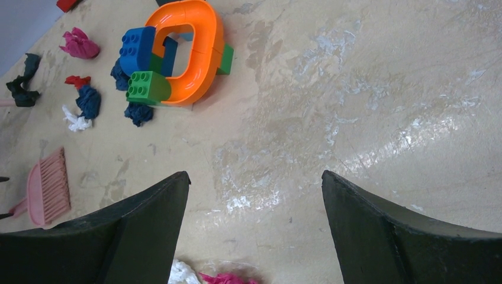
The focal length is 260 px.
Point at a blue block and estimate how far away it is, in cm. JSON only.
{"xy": [138, 38], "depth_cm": 30.6}
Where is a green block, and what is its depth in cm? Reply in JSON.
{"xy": [148, 91], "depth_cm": 28.6}
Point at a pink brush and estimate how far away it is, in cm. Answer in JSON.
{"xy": [46, 201], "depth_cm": 44.8}
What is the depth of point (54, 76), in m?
0.50
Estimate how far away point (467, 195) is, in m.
0.19
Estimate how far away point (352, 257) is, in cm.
9.9
